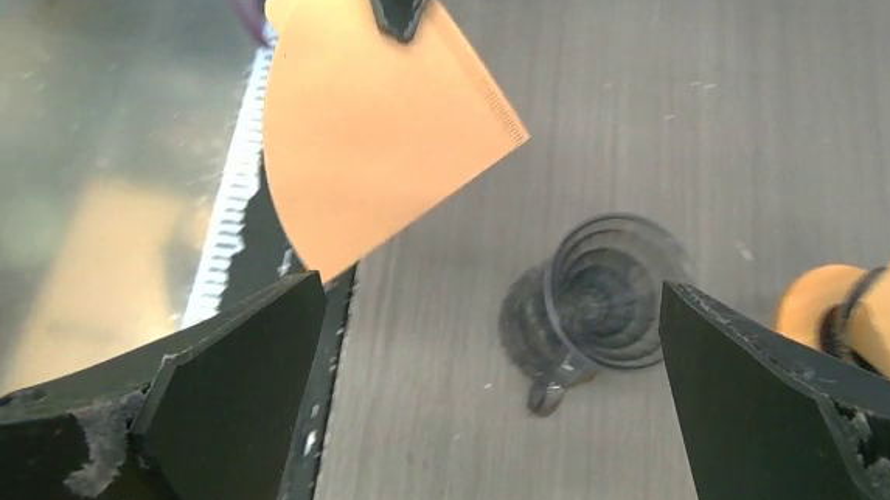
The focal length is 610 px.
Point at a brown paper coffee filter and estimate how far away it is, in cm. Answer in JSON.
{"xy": [381, 126], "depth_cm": 25.0}
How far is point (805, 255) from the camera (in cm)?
61.9
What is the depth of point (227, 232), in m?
0.527
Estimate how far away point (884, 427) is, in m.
0.064
